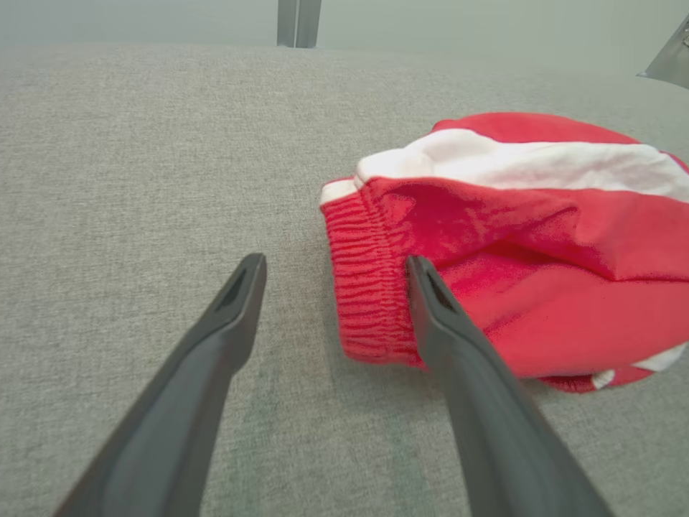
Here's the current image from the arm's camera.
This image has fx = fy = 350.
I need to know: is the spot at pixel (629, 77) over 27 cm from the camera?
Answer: Yes
